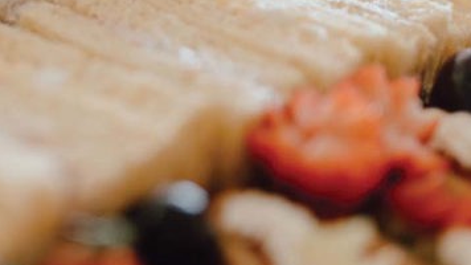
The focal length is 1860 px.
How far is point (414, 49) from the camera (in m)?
0.627
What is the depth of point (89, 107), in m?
0.581
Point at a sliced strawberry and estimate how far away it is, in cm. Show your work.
Position in the image: (347, 141)
Edges: (254, 159), (434, 119)
Size in the image = √((434 - 254)² + (159 - 119)²) = 184 px
True size ≈ 5.7 cm
Distance = focal length × true size / size in the image = 1860 × 5.7 / 184 = 57.6 cm
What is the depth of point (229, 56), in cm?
61.6
